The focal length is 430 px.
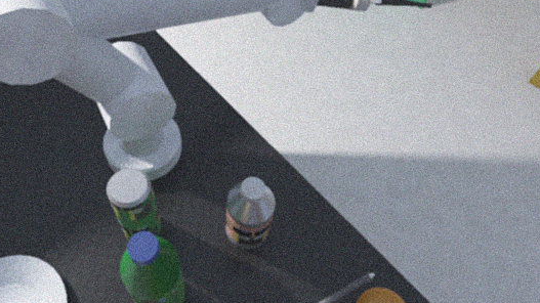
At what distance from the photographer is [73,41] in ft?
1.301

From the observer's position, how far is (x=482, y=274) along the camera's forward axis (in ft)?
5.167

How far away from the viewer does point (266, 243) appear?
63.5 cm

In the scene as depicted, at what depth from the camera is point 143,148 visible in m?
0.628

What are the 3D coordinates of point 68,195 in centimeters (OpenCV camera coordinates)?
(-30.8, 6.6, 63.6)

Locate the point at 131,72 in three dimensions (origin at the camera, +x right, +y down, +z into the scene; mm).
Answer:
(-172, -99, 515)

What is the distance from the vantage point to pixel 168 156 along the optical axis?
65.1cm

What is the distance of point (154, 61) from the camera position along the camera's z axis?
0.797 metres

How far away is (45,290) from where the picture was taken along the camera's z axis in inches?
21.81

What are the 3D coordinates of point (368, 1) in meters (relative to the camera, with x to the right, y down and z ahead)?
(0.166, -0.258, 0.741)

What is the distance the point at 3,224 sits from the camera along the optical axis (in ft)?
1.971

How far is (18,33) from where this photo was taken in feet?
1.176
